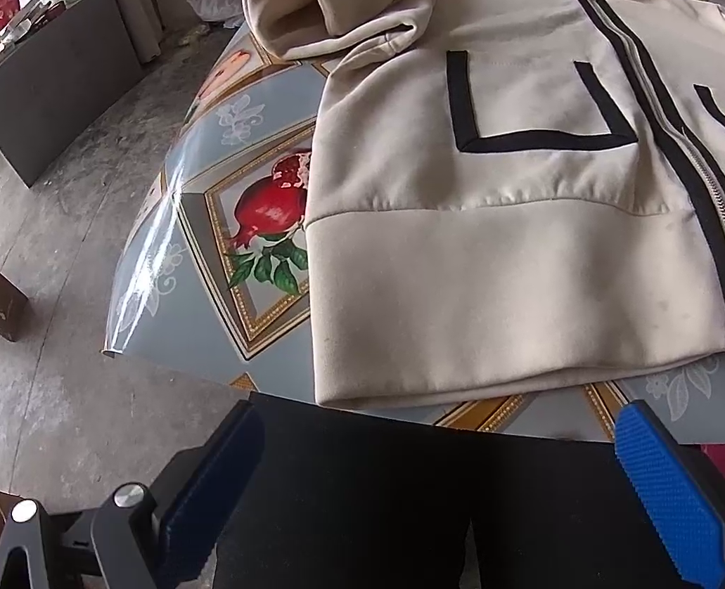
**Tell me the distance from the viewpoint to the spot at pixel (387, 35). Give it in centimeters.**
29.9 centimetres

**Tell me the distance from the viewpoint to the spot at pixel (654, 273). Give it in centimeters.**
18.5 centimetres

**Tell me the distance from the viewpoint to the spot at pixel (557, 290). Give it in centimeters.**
18.9 centimetres

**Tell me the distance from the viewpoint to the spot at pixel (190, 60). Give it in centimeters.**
125.9 centimetres

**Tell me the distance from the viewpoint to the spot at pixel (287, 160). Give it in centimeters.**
26.6 centimetres

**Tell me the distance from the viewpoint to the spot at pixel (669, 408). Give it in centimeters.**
16.7 centimetres

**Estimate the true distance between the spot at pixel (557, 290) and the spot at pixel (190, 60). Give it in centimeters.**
151.2 centimetres

